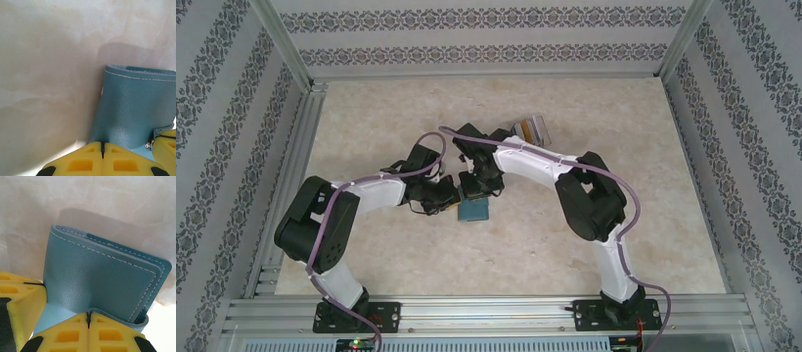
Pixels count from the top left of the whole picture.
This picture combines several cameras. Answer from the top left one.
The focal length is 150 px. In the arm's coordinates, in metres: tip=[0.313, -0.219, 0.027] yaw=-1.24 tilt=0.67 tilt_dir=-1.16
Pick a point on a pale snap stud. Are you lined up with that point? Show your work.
Pale snap stud: pixel (149, 145)
Spot straight below the gripper: (91, 139)
Gap right in the picture ≈ 0.037 m
Gap up in the picture ≈ -0.010 m
Picture right, in the arm's axes = (cos(yaw), sin(yaw)) = (cos(-1.24), sin(-1.24)) = (0.325, -0.946)
Picture up, in the arm's axes = (-sin(yaw), cos(yaw)) = (0.946, 0.325)
Move = gap right × picture right + gap up × picture up = 0.037 × (0.325, -0.946) + (-0.010) × (0.946, 0.325) = (0.003, -0.038) m
Goal = tip + move = (0.313, -0.219) + (0.003, -0.038) = (0.316, -0.257) m
Distance to move = √(0.003² + (-0.038)²) = 0.038 m
Lined up (within 0.02 m)? 0.038 ≥ 0.02, so no
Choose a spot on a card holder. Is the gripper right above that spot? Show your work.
Card holder: pixel (139, 101)
Spot straight below the gripper: (91, 139)
Gap right in the picture ≈ 0.020 m
Gap up in the picture ≈ 0.031 m
Picture right, in the arm's axes = (cos(yaw), sin(yaw)) = (cos(-1.24), sin(-1.24)) = (0.325, -0.946)
Picture up, in the arm's axes = (-sin(yaw), cos(yaw)) = (0.946, 0.325)
Move = gap right × picture right + gap up × picture up = 0.020 × (0.325, -0.946) + 0.031 × (0.946, 0.325) = (0.036, -0.009) m
Goal = tip + move = (0.313, -0.219) + (0.036, -0.009) = (0.349, -0.228) m
Distance to move = √(0.036² + (-0.009)²) = 0.037 m
Lined up (within 0.02 m)? 0.037 ≥ 0.02, so no
